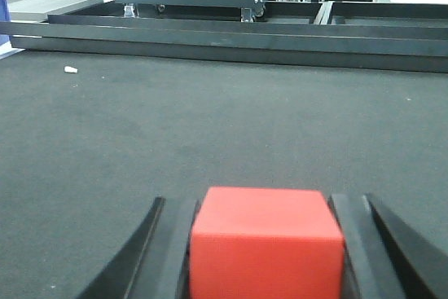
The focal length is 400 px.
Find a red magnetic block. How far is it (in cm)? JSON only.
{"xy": [267, 246], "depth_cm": 8.6}
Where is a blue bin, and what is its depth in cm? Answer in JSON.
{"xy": [4, 16], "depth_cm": 127.2}
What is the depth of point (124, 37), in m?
1.09
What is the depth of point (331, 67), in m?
1.01
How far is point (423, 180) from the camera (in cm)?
57.7
